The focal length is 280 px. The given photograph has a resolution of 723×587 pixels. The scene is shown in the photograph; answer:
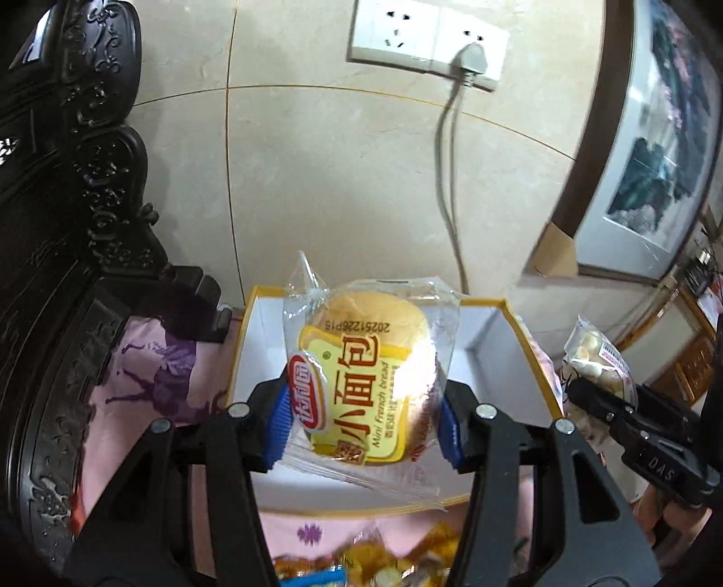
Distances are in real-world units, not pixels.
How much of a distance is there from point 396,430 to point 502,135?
35.2 centimetres

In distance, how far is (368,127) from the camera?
10.71 inches

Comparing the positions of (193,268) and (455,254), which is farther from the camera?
(455,254)

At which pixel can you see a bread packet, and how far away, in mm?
(361,389), 88 mm

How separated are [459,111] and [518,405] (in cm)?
36.1

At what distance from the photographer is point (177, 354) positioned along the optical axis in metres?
0.332

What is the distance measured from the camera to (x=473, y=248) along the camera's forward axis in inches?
15.65

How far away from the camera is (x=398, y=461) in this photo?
0.089 meters

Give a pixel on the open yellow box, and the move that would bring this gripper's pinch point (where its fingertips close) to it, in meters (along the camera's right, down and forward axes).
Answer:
(536, 356), offset (0.204, 0.045, 0.140)

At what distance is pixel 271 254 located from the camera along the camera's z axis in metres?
0.375

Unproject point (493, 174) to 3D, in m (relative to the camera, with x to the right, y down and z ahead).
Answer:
(0.176, -0.150, 0.318)

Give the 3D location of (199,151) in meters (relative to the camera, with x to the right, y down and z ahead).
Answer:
(-0.193, -0.163, 0.262)

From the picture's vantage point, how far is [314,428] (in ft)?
0.296

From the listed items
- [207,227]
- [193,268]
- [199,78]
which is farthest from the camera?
[207,227]

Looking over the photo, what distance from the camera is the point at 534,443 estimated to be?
0.209 ft

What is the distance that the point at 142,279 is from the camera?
27.5 cm

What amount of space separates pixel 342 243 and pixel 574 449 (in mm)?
350

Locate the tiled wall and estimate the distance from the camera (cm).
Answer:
(339, 181), 31.4 cm

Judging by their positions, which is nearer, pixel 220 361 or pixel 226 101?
pixel 226 101

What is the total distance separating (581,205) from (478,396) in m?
0.328
